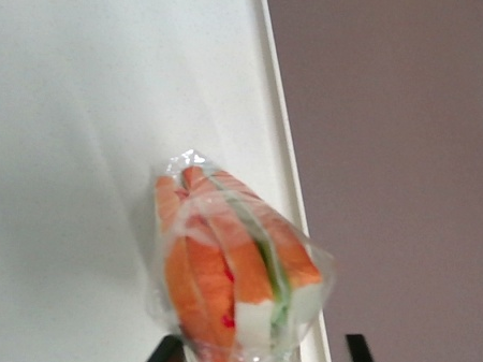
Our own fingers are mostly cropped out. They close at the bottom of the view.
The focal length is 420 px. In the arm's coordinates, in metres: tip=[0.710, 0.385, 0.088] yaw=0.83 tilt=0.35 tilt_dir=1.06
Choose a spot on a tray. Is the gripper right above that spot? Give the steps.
Tray: at (63, 110)
Spot straight below the gripper: (267, 348)
Error right in the picture ≈ -0.080 m
Error up in the picture ≈ 0.101 m
Picture right, in the arm's axes = (cos(yaw), sin(yaw)) = (cos(0.83), sin(0.83)) = (0.675, 0.738)
Picture up, in the arm's axes = (-sin(yaw), cos(yaw)) = (-0.738, 0.675)
Move = error right × picture right + error up × picture up = -0.080 × (0.675, 0.738) + 0.101 × (-0.738, 0.675) = (-0.129, 0.009) m
Target = tip + move = (0.710, 0.385) + (-0.129, 0.009) = (0.581, 0.394) m
Distance to move = √((-0.129)² + 0.009²) = 0.129 m
Lined up (within 0.02 m)? 0.129 ≥ 0.02, so no
